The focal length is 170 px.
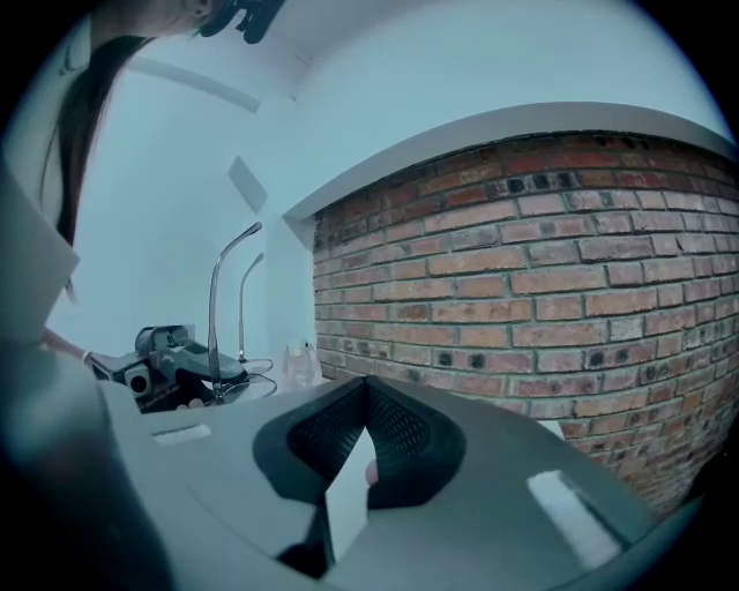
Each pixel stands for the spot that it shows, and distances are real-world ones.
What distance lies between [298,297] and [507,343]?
0.710m

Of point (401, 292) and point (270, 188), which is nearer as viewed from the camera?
point (401, 292)

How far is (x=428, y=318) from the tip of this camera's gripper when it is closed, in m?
0.366

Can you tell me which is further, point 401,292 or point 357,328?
point 357,328

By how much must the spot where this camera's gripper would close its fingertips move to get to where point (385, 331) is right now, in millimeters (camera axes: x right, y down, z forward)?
(51, 63, 404)

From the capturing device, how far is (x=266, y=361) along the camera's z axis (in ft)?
1.863

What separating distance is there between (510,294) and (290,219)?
31.62 inches

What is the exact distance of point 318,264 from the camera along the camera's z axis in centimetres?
71.6

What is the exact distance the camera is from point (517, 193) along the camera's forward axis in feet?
1.035

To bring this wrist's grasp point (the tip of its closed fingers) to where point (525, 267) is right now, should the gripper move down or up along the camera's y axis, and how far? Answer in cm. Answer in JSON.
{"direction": "up", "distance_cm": 11.1}

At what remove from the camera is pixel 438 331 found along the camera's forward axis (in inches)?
16.55

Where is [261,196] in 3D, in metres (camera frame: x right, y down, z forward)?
(-0.444, -0.394, 0.592)

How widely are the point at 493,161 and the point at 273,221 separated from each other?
780 mm

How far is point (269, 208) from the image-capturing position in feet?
2.018

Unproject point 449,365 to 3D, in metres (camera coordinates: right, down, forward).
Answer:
(0.199, 0.181, 0.397)

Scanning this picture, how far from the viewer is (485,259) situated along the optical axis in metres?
0.364

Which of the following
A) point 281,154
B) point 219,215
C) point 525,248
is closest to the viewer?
point 525,248

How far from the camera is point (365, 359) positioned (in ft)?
1.800

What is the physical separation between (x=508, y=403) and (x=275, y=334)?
0.756 metres

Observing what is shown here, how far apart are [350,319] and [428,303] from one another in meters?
0.277

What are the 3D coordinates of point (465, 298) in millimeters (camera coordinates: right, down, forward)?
(230, 13, 387)

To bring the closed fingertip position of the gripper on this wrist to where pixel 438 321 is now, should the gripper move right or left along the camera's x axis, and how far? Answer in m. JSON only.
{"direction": "right", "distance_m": 0.180}

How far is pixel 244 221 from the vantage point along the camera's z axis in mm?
553

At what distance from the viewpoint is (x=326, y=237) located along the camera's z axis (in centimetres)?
69.2

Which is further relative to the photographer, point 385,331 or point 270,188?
point 270,188

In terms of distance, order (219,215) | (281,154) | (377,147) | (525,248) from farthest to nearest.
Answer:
(281,154) → (219,215) → (377,147) → (525,248)

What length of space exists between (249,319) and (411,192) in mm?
687
